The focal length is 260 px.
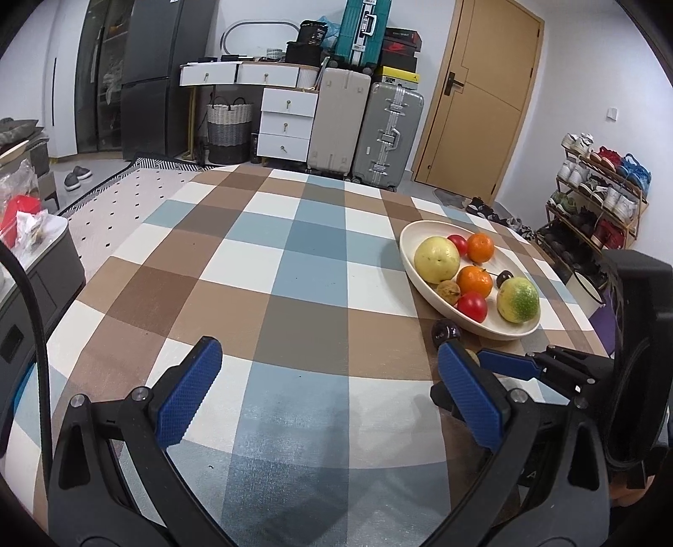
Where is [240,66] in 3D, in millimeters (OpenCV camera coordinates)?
(-666, -1483, 1435)

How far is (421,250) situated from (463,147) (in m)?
2.983

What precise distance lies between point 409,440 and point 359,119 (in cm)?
209.6

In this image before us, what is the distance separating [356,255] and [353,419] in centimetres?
20.6

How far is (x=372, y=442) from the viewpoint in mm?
149

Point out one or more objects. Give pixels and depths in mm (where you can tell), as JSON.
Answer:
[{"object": "door", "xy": [475, 97], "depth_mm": 2097}, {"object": "shoe rack", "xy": [597, 189]}, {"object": "cream oval plate", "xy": [408, 248]}, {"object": "dark plum", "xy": [447, 330], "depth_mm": 219}]

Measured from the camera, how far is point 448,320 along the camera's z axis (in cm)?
22.8

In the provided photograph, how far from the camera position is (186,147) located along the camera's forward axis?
2.065 metres

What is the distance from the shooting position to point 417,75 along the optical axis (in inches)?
65.19

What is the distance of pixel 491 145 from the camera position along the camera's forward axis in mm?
2435

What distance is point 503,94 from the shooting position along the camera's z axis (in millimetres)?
2001

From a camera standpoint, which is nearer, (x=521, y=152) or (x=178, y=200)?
(x=178, y=200)

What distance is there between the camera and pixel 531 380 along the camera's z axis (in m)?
0.205

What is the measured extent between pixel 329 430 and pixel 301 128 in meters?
2.083

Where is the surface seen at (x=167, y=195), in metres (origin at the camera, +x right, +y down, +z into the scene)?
(-1.080, -0.454, 1.438)

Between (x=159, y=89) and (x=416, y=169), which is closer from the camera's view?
(x=159, y=89)

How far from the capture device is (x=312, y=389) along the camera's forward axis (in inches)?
6.92

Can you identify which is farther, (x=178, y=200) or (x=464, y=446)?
(x=178, y=200)
